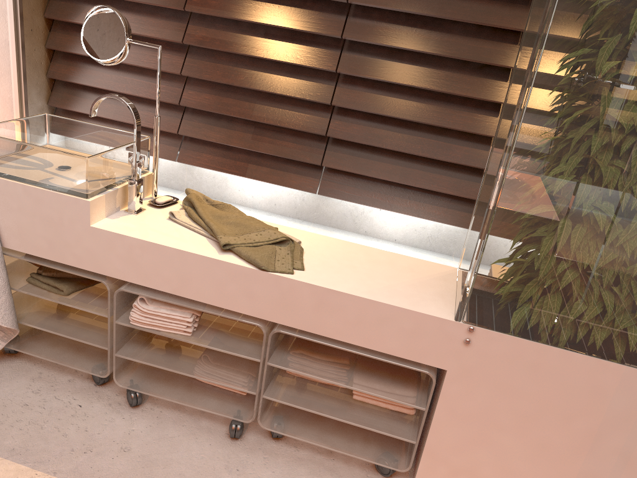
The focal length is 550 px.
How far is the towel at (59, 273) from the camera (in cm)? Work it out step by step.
Opposite edges: (38, 266), (82, 277)
Actual size ≈ 15.7 cm
Size in pixels = √((82 − 38)² + (277 − 266)²) = 45 px
Distance from the camera = focal length × actual size ÷ size in pixels = 550 × 15.7 ÷ 45 = 191.9 cm
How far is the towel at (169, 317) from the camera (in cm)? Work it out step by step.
Opposite edges: (132, 308), (197, 326)
Actual size ≈ 21.8 cm
Size in pixels = √((197 − 132)² + (326 − 308)²) = 67 px
Distance from the camera = focal length × actual size ÷ size in pixels = 550 × 21.8 ÷ 67 = 179.0 cm
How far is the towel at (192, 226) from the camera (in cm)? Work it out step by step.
Opposite edges: (169, 211), (299, 243)
Actual size ≈ 42.3 cm
Size in pixels = √((299 − 169)² + (243 − 211)²) = 134 px
Distance from the camera = focal length × actual size ÷ size in pixels = 550 × 42.3 ÷ 134 = 173.6 cm
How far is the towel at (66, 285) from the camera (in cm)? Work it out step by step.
Opposite edges: (27, 278), (95, 284)
Actual size ≈ 23.2 cm
Size in pixels = √((95 − 27)² + (284 − 278)²) = 68 px
Distance from the camera = focal length × actual size ÷ size in pixels = 550 × 23.2 ÷ 68 = 187.6 cm
